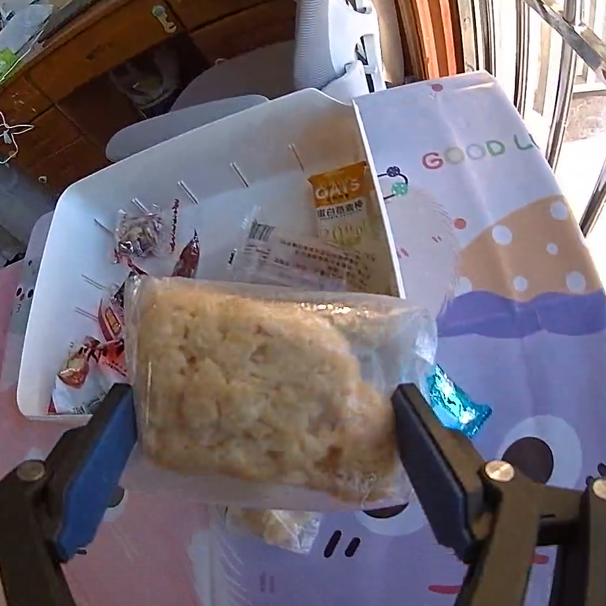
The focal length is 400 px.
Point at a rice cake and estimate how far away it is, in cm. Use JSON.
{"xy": [263, 388], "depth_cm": 10.1}
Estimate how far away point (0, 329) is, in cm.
70.1
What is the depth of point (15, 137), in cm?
111.4
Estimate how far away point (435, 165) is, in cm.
32.8
